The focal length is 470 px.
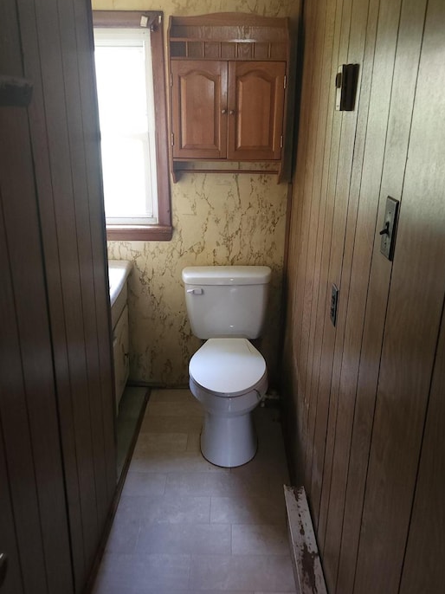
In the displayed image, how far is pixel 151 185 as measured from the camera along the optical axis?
2.48 meters

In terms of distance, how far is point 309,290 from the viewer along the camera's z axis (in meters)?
1.83

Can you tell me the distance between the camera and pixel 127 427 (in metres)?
2.48

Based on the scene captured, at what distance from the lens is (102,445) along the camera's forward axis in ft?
5.74

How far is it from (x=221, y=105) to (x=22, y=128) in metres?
1.32

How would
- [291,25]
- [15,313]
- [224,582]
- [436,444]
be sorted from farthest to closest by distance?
[291,25], [224,582], [15,313], [436,444]

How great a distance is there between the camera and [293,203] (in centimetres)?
234

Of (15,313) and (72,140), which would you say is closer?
(15,313)

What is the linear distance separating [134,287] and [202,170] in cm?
77

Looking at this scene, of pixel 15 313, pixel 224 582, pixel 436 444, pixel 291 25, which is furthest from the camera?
pixel 291 25

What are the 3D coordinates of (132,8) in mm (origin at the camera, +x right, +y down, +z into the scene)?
(-423, -1354, 2132)

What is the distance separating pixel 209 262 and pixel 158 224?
348 mm

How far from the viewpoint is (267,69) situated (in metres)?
2.07

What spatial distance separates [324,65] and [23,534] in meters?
1.67

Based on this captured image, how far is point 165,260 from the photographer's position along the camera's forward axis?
2.55 m

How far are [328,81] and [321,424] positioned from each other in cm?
115

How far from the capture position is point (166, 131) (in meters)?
2.28

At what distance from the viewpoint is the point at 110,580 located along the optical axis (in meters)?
1.70

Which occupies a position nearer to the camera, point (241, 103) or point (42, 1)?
point (42, 1)

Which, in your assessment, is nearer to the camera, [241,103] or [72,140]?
[72,140]

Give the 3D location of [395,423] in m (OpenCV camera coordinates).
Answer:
(0.33, 0.24, 0.90)

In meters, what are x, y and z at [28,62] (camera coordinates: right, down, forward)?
(-0.43, -0.52, 1.01)

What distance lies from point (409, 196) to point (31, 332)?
2.81 feet
